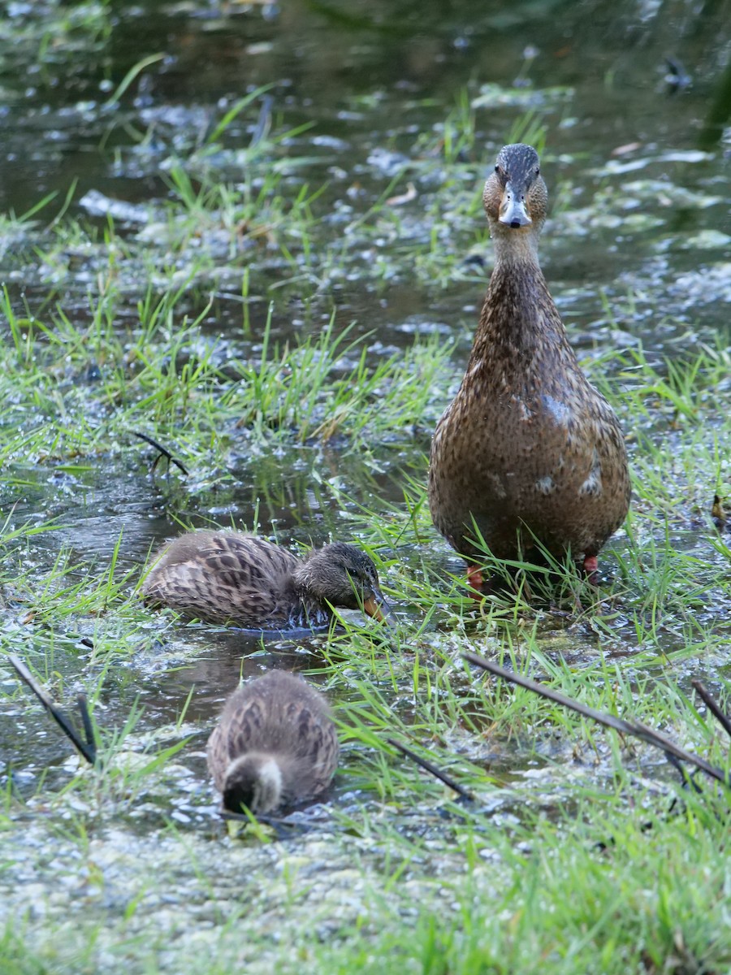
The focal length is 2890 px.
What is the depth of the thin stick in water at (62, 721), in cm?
796.9
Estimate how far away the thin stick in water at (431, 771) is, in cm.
768.0
